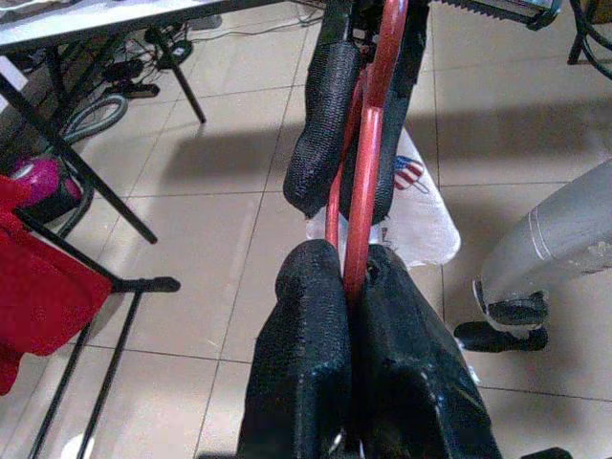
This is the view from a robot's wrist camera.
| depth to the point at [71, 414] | 38 in. |
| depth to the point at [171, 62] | 49 in. |
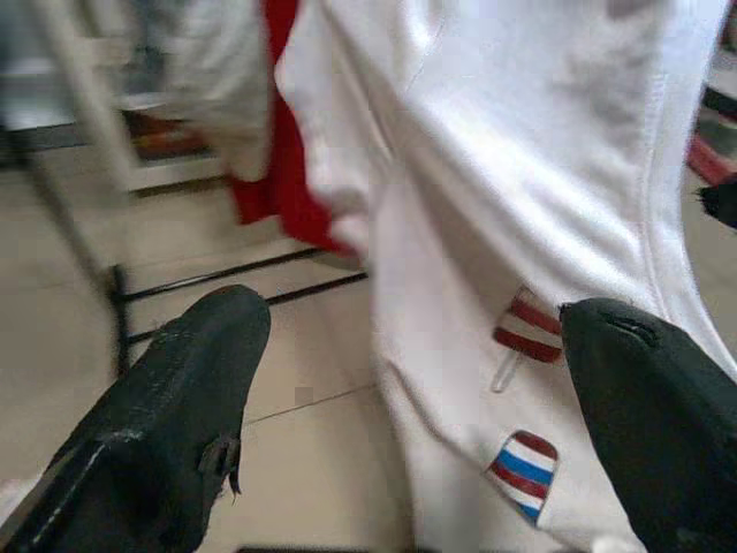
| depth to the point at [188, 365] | 3 in. |
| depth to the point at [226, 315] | 3 in. |
